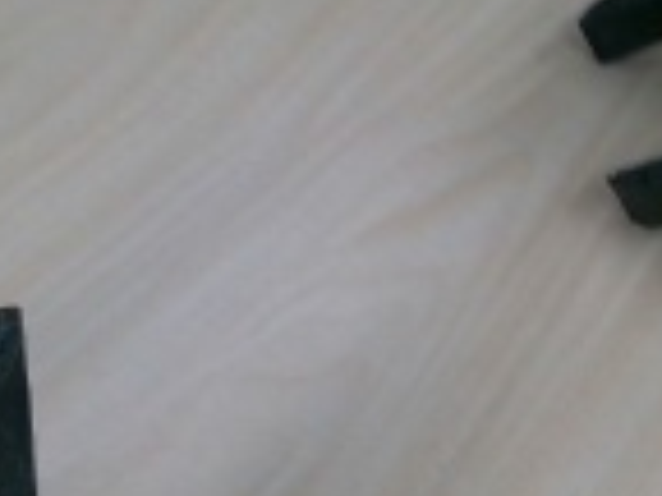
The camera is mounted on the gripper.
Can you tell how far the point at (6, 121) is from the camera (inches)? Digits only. 11.6
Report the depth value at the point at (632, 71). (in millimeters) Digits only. 349
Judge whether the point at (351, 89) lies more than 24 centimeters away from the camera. Yep.
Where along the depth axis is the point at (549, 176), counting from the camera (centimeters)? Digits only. 31.6
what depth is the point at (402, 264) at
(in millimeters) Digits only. 288
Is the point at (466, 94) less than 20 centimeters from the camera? Nope.
